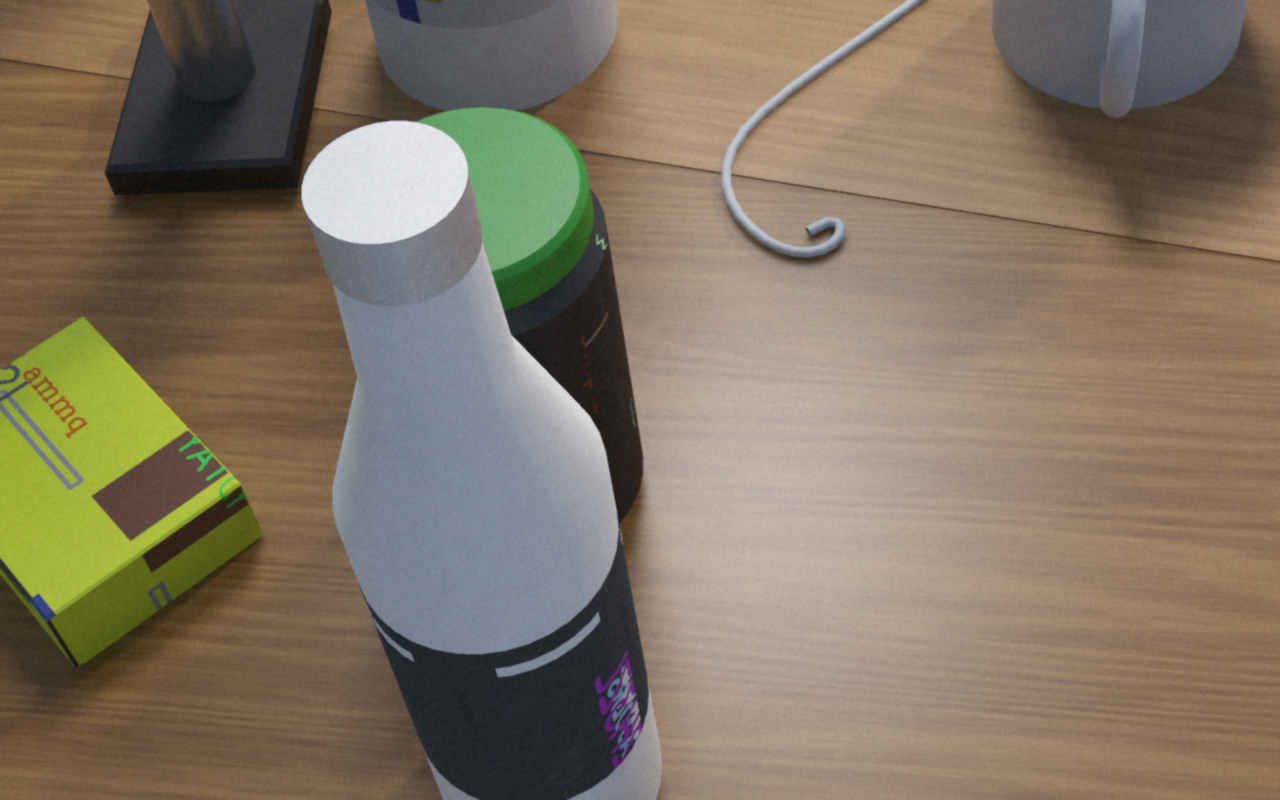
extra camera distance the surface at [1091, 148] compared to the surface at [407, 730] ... 11 cm.
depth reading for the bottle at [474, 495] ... 39 cm.
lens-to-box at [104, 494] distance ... 57 cm.
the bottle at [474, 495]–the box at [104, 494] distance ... 22 cm.
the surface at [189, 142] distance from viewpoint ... 67 cm.
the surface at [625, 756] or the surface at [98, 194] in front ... The surface at [625, 756].
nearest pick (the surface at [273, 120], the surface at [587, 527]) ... The surface at [587, 527].
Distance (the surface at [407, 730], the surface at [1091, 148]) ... 30 cm.
